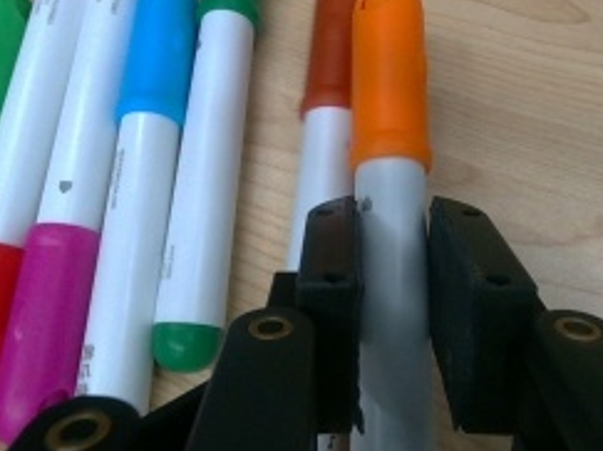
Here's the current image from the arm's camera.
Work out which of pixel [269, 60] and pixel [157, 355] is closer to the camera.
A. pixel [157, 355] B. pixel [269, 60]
A
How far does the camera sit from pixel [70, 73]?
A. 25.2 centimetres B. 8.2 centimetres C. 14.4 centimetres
C
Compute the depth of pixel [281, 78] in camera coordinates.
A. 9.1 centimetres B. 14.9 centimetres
B
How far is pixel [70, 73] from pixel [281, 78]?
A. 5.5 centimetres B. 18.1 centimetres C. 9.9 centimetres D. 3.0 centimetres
A
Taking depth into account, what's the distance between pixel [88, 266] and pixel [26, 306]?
1.5 centimetres
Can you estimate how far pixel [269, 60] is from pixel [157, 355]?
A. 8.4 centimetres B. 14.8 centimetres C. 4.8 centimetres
A
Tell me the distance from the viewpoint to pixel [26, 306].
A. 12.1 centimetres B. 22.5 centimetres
A
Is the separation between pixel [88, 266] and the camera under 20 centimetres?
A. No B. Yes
B
